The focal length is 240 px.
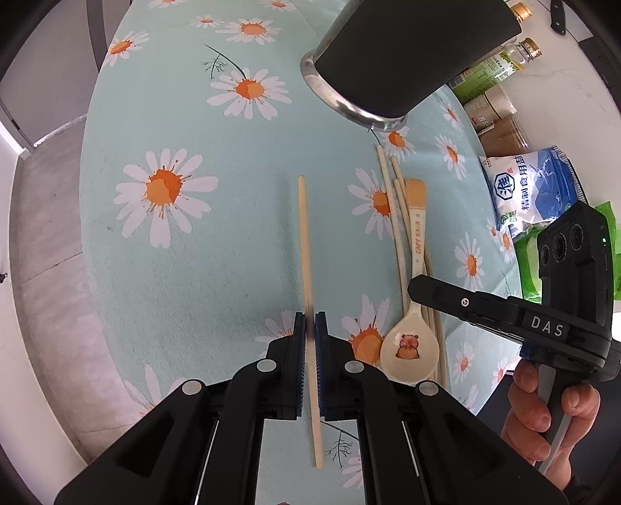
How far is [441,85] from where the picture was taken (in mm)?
139

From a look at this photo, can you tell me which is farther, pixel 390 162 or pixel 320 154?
pixel 390 162

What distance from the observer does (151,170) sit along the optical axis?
0.363 feet

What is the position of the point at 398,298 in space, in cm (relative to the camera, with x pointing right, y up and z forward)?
(6.4, -2.9, 16.7)

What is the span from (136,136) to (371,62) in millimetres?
167

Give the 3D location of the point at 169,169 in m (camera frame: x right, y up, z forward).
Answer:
(-0.084, 0.053, 0.115)

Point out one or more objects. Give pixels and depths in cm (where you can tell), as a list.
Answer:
- black utensil holder (408, 51)
- single pale chopstick (306, 241): 13.9 cm
- daisy tablecloth (194, 253): 11.7 cm
- spoon (411, 346): 14.9 cm
- salt bag (532, 187)

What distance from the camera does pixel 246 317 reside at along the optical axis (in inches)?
4.87

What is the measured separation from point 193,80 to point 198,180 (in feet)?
0.298

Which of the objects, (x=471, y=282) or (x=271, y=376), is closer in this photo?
(x=271, y=376)

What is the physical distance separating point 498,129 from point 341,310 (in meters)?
0.365

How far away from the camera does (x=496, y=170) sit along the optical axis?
0.248 meters

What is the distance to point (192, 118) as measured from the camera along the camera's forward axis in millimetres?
123

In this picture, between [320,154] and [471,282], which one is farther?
[471,282]

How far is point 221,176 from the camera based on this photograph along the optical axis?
0.128 metres

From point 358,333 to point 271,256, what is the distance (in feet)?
0.242

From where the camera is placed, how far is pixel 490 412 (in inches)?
9.98

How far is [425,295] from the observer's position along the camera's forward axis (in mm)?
144
